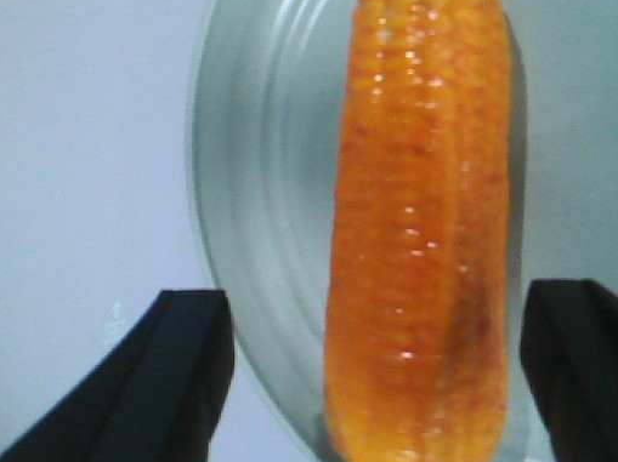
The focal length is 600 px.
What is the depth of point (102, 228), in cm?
24.8
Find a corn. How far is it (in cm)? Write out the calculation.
Pixel: (417, 349)
Endpoints: (336, 190), (507, 192)
Apparent size = √((507 - 336)² + (192 - 190)²) = 171 px
Real size ≈ 4.0 cm
Distance from the camera = focal length × real size / apparent size = 600 × 4.0 / 171 = 14.0 cm
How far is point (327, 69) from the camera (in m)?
0.182
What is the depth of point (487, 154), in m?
0.131
